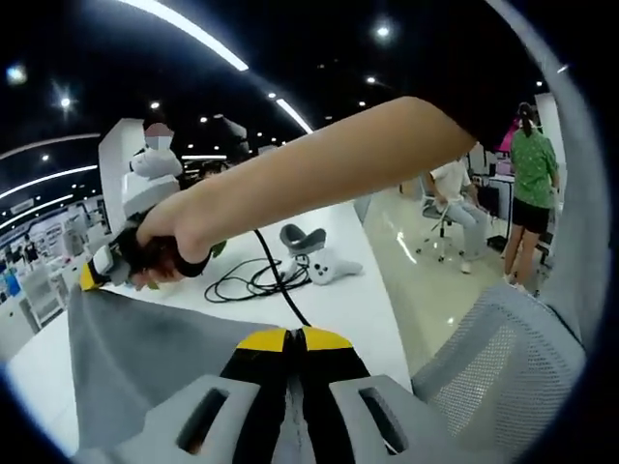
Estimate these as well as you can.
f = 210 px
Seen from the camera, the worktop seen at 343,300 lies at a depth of seventeen inches.
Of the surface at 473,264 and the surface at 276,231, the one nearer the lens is the surface at 276,231.
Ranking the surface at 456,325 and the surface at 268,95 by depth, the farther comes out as the surface at 268,95.
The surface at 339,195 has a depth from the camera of six inches.
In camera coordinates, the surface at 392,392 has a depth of two inches.
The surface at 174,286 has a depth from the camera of twenty-three inches.
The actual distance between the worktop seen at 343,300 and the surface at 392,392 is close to fifteen inches.
